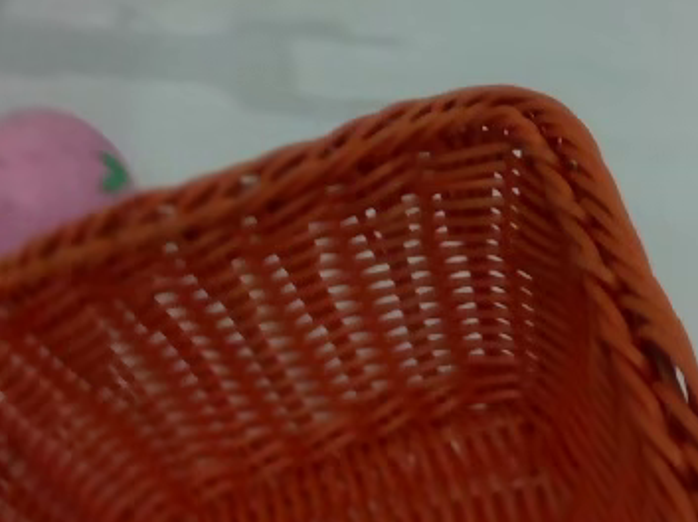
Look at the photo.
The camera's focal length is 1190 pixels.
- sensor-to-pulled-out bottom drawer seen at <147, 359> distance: No pulled-out bottom drawer in this image
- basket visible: YES
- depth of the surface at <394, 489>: 39.0 cm
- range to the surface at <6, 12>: 60.0 cm
